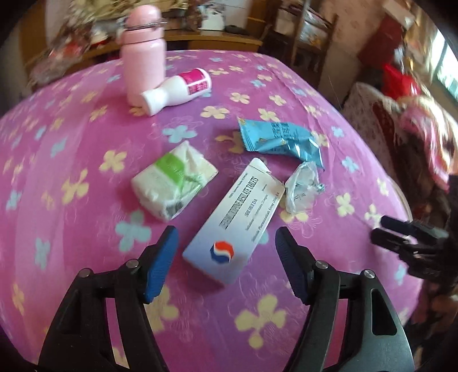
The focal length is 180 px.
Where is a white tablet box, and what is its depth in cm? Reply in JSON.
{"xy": [229, 225], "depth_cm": 14.0}
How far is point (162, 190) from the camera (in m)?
0.148
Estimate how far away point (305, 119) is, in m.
0.294
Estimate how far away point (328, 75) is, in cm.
115.3
